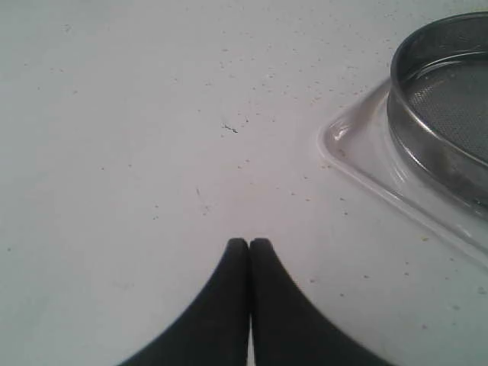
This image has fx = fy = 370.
How far does the hand have to reach forward to get level with the tray located at 358,149?
Answer:
18.1 cm
Say whether the arm needs to shift left or right to align with the tray located at 358,149.
Answer:
right
